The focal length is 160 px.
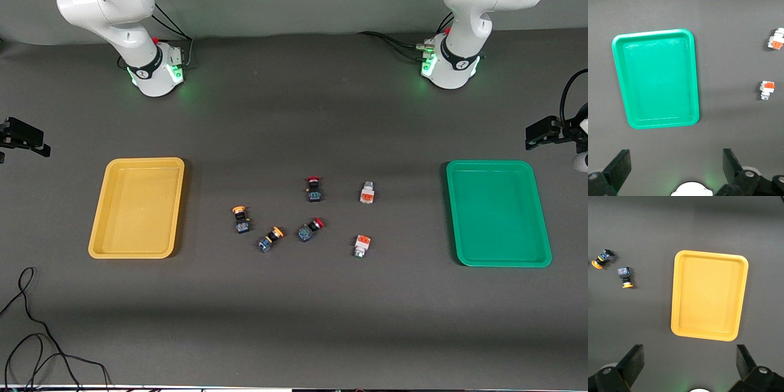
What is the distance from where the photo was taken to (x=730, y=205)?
1.779ft

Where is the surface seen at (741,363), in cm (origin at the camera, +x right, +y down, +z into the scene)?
(4.5, 5.6, 12.5)

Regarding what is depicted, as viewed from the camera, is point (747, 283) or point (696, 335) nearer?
point (747, 283)

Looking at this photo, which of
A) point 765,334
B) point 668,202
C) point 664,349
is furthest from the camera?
point 664,349

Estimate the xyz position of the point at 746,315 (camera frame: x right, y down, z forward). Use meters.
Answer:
(0.241, 0.085, 0.612)

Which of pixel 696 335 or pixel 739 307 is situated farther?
pixel 696 335

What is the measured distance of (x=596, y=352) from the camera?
29.42 inches

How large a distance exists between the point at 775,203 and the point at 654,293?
0.547 m

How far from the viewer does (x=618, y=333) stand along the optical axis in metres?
0.711

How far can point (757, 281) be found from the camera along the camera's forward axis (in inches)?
22.85

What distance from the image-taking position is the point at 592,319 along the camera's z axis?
0.714m

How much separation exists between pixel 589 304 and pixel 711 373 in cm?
60.6

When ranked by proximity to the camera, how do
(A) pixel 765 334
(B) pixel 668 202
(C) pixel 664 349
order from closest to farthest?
(B) pixel 668 202 → (A) pixel 765 334 → (C) pixel 664 349

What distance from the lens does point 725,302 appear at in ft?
2.011

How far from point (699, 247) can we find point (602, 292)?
0.443m

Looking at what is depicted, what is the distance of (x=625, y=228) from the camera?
2.008 feet

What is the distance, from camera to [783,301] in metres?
0.581

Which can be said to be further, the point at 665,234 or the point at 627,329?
the point at 627,329

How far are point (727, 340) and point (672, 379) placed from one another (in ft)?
1.048

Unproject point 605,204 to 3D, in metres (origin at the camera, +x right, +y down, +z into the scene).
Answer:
(-0.299, -0.332, 0.605)

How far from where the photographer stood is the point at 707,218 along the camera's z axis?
22.11 inches

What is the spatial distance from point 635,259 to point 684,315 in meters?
0.296

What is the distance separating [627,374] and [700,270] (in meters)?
0.512
